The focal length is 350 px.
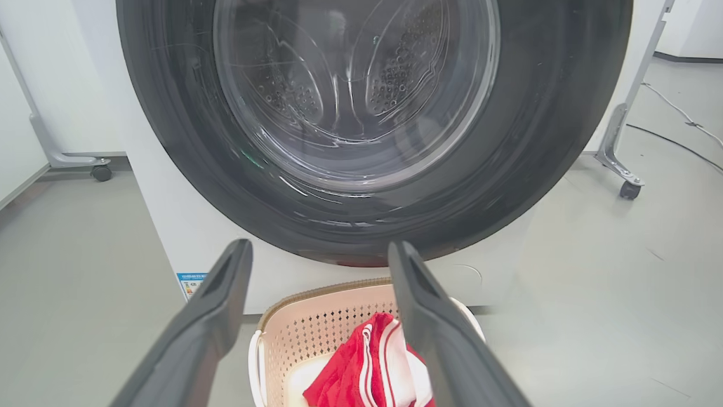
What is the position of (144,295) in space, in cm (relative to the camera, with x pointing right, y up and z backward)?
(-43.7, -18.9, -66.0)

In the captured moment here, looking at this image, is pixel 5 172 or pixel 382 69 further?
pixel 5 172

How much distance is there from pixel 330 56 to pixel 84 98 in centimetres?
93.5

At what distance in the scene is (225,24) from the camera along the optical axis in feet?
1.177

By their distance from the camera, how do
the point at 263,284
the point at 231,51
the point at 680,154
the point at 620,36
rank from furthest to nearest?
1. the point at 680,154
2. the point at 263,284
3. the point at 231,51
4. the point at 620,36

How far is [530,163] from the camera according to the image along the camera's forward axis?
0.361 m

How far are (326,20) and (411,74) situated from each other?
118mm

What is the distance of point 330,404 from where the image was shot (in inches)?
16.27

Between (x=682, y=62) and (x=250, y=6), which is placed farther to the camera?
(x=682, y=62)

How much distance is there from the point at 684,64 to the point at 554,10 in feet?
10.324

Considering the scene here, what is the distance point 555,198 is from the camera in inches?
40.15

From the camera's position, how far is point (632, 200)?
1.034m

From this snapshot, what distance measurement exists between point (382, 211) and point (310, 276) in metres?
0.191

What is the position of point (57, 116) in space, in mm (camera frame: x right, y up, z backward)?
(-921, 265, -937)

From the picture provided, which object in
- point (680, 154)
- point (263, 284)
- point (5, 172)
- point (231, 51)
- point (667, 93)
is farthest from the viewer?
point (667, 93)

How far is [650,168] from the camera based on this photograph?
3.942 ft

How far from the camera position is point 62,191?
97.1 centimetres

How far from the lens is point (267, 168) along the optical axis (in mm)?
426

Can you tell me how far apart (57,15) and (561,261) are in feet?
4.487

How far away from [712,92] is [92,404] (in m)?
2.893

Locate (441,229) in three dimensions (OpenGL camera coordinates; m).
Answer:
(0.093, -0.031, -0.418)

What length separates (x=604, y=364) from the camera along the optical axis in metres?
0.593

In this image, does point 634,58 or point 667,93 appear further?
point 667,93
